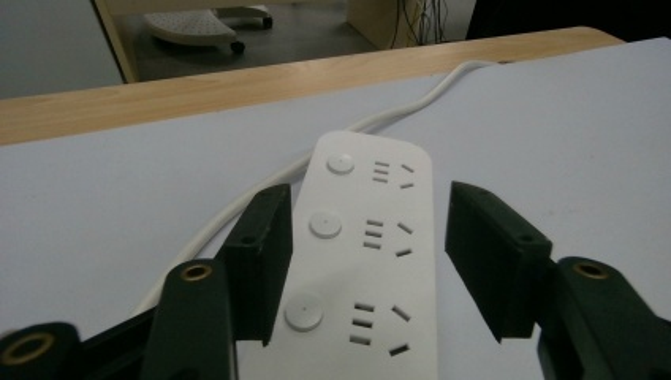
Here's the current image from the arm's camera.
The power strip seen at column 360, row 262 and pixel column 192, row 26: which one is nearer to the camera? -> The power strip seen at column 360, row 262 is nearer the lens.
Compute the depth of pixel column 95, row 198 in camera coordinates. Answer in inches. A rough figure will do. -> The depth is 8 inches.
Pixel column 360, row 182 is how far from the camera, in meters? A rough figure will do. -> Somewhere near 0.18 meters.
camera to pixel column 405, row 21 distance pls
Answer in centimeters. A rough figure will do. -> Its depth is about 150 centimeters.
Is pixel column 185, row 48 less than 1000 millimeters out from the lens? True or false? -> false
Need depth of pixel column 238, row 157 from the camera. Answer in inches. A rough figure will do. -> It's 9 inches away.
